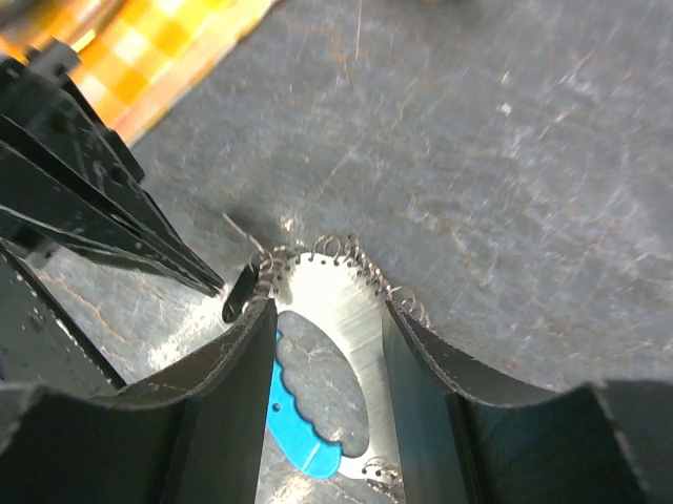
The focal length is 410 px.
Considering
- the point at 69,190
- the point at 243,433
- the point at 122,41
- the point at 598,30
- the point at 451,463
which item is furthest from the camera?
the point at 122,41

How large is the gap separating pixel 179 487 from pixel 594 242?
0.31 meters

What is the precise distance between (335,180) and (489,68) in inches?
5.76

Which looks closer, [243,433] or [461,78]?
[243,433]

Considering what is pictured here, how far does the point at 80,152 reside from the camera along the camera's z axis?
0.551 ft

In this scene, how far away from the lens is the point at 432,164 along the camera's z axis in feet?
1.01

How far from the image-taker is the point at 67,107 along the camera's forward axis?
0.520 feet

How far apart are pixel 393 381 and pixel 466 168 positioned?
0.725 feet

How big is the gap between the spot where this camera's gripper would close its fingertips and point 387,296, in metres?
0.15

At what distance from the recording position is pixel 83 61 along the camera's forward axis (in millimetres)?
344

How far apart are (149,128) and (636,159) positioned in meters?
0.37

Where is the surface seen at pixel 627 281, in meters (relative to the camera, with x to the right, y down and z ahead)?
(0.204, 0.020, 0.284)

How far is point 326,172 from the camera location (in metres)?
0.32

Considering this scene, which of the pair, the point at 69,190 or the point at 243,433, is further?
the point at 69,190

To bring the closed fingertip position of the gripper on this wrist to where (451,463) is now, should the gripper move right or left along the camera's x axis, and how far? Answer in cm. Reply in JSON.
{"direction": "right", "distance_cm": 2.1}

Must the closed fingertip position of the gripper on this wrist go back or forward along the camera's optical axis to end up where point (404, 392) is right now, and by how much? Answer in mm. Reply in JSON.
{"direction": "back", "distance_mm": 41}

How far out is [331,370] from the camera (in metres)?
0.29

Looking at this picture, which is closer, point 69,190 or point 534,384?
point 69,190

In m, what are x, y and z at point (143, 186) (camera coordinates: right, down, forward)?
(-0.153, -0.054, 0.328)

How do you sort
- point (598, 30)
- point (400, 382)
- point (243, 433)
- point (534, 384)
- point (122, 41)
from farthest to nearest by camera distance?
point (122, 41) > point (598, 30) > point (534, 384) > point (400, 382) > point (243, 433)

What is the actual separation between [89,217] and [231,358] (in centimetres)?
12.7

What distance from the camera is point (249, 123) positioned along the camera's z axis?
32.7cm

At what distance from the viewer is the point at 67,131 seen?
161 millimetres

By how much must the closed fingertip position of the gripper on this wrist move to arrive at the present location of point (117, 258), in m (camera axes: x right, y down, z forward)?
(-0.120, -0.018, 0.080)

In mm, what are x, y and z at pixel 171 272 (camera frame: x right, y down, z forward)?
(-83, 10, 210)

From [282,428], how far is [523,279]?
0.20 m

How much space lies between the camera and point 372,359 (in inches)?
11.46
